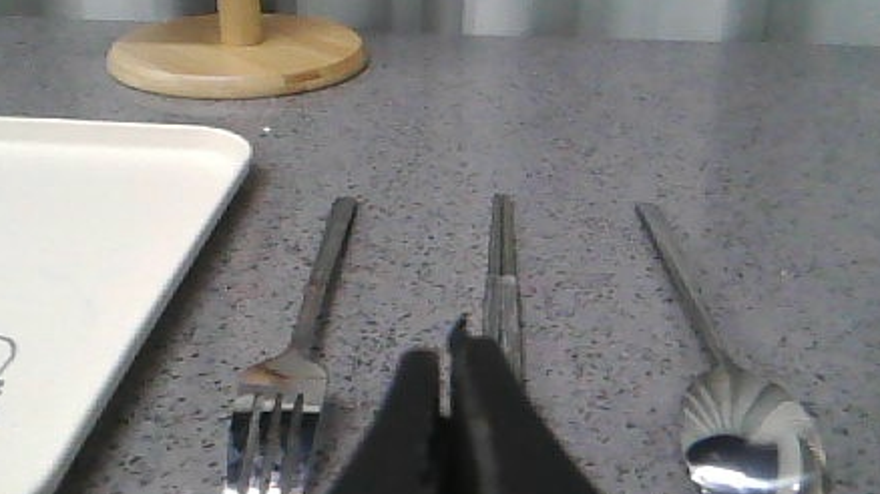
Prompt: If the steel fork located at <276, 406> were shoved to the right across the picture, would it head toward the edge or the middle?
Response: the middle

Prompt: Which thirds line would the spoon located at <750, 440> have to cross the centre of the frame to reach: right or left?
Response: left

